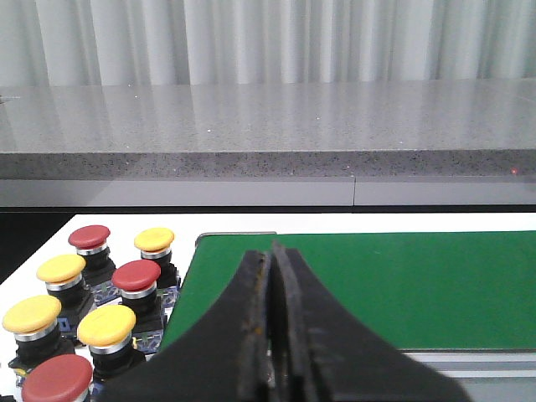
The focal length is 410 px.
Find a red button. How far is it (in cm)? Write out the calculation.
Location: (62, 378)
Edge pixels: (27, 378), (90, 378)
Size in pixels = 90 - 27 = 63 px
Actual size ≈ 3.6 cm
Distance = focal length × actual size / size in pixels = 410 × 3.6 / 63 = 23.4 cm
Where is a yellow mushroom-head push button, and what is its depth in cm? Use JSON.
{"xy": [32, 318], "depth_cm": 29.2}
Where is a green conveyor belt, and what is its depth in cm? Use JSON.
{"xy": [430, 291], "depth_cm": 31.4}
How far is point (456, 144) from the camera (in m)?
0.559
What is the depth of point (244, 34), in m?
1.015
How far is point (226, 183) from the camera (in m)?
0.591
